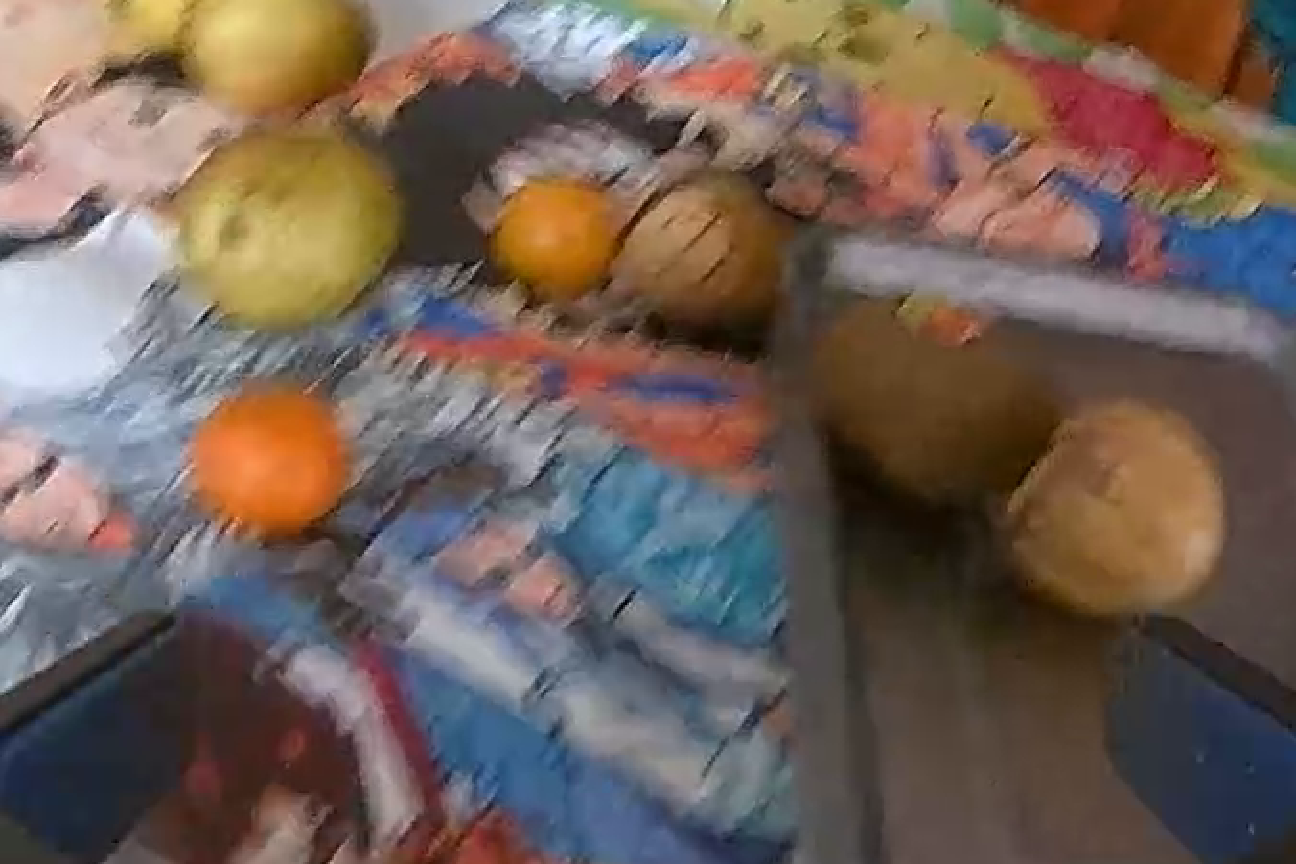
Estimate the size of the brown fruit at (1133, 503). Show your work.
Real size ≈ 5.3 cm
Opposite edges: (1061, 608), (1189, 424)
Size in pixels = √((1189 − 1061)² + (608 − 424)²) = 224 px
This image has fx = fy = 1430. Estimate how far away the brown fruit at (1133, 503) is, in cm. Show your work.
Distance = focal length × real size ÷ size in pixels = 1430 × 5.3 ÷ 224 = 33.8 cm
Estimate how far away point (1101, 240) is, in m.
0.51
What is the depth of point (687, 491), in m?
0.34
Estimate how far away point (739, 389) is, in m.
0.39
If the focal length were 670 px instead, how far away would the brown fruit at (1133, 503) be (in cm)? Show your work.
Distance = focal length × real size ÷ size in pixels = 670 × 5.3 ÷ 224 = 15.9 cm
